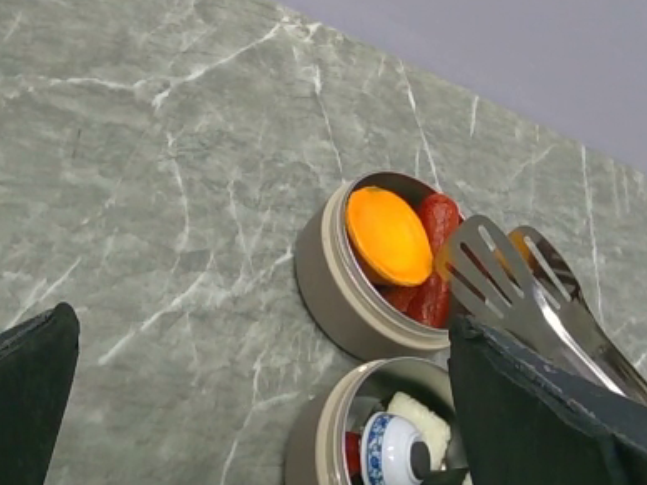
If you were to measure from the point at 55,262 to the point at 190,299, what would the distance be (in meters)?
0.073

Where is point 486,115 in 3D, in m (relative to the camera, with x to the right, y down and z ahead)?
(0.153, -0.120, 0.627)

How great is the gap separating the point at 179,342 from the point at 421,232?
0.155m

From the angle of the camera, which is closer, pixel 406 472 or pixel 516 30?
pixel 406 472

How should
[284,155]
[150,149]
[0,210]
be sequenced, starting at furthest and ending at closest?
[284,155] → [150,149] → [0,210]

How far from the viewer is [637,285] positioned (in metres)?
0.619

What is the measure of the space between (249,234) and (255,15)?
20.8 cm

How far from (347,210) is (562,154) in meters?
0.386

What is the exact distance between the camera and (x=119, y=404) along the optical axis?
11.93 inches

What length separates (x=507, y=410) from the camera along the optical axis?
111mm

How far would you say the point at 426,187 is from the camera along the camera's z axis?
1.378ft

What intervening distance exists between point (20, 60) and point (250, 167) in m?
0.152

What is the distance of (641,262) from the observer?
2.115 feet

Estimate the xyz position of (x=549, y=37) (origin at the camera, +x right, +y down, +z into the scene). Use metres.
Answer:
(0.201, -0.183, 0.593)

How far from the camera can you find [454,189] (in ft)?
1.766

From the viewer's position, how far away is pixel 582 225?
2.038 feet

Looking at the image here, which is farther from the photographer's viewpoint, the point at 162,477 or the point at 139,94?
the point at 139,94

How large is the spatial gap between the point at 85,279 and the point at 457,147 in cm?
35.6

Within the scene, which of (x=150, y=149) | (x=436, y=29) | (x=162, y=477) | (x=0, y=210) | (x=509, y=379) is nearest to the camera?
(x=509, y=379)

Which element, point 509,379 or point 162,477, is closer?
point 509,379

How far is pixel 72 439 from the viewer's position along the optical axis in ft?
0.932

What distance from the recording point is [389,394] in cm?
36.1

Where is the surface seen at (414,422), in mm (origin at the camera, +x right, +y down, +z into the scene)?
(49, 97, 353)
